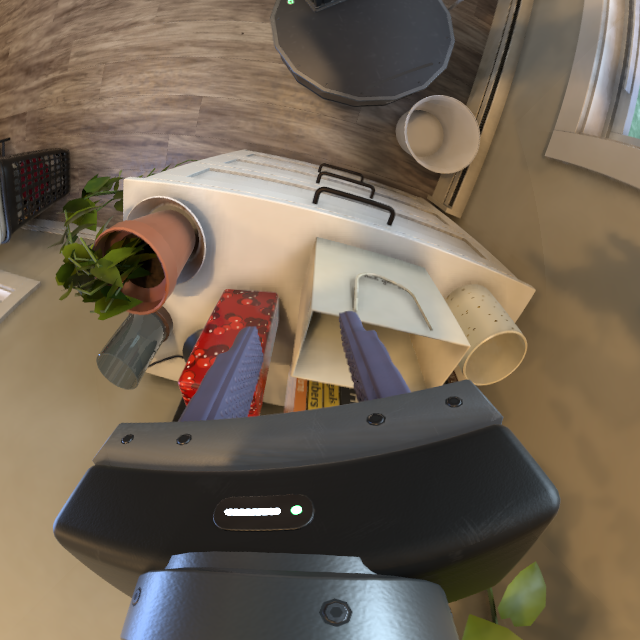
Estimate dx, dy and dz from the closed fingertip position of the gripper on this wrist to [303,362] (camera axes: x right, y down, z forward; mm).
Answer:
(-7, 42, 167)

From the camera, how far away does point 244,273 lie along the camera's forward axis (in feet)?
1.558

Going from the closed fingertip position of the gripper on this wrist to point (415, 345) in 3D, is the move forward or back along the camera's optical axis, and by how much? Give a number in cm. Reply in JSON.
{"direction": "forward", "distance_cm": 25.0}

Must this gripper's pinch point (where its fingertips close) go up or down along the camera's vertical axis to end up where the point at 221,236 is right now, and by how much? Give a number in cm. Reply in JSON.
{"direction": "up", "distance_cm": 14.5}

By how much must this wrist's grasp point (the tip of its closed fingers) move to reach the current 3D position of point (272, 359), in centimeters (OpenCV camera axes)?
(-8.6, 7.2, 40.8)

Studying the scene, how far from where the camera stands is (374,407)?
0.071m

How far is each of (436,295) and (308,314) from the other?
204 mm

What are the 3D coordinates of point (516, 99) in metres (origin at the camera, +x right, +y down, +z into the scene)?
(0.660, -0.741, 0.607)

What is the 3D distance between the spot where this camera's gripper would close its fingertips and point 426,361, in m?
0.268

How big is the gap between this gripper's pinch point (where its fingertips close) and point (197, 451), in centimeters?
12.6

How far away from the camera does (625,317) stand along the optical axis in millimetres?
304

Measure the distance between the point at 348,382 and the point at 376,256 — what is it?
204 mm

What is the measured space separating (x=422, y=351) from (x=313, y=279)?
20.4cm

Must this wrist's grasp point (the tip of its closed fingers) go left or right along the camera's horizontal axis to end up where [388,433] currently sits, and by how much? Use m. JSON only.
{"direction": "right", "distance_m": 0.028}

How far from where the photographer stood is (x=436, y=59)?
23.54 inches

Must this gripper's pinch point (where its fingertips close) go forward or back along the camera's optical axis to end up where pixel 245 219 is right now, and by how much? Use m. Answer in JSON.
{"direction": "forward", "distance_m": 0.233}

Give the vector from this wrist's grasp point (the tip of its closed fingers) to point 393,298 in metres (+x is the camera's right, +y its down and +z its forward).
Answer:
(0.101, -0.036, 0.152)

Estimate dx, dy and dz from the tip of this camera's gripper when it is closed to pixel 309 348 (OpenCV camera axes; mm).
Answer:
(-1, 27, 190)

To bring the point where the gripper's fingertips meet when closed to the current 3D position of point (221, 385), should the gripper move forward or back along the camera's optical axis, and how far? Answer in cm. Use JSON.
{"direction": "back", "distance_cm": 7.1}

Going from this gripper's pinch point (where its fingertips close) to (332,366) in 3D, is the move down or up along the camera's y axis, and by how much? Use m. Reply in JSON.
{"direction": "down", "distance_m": 0.048}
